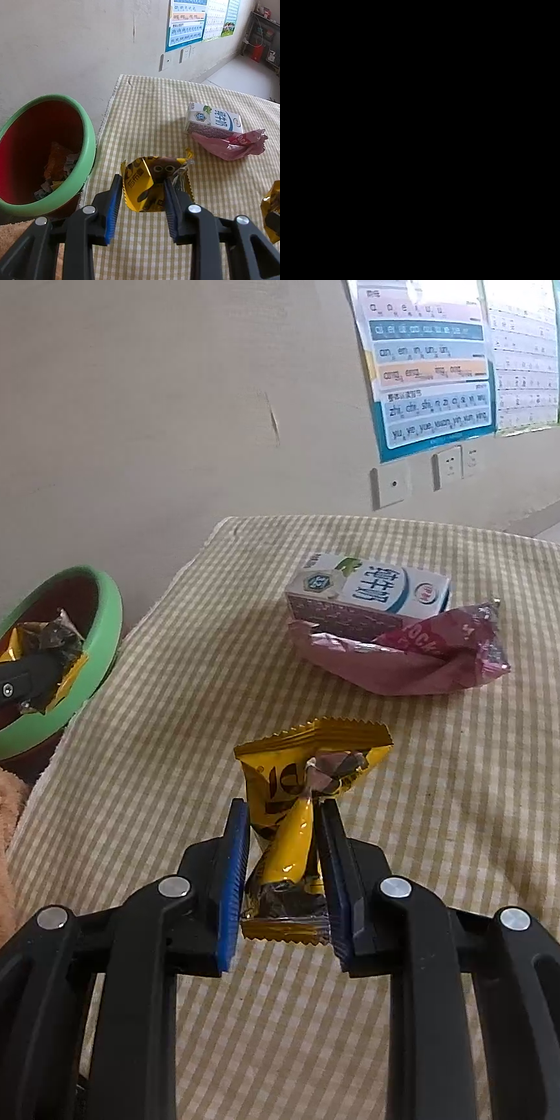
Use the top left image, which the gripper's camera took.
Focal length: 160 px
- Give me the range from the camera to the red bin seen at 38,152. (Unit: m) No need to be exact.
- 0.38m, roughly.
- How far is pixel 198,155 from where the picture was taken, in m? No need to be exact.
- Pixel 198,155 sits about 0.27m away.
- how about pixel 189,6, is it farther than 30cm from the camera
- yes
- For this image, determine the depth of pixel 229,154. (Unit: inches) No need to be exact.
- Depth: 10in.
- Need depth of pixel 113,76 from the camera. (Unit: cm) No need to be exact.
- The camera is 53cm from pixel 113,76.
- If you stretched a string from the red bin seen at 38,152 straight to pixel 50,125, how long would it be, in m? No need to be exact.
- They're about 0.10m apart.
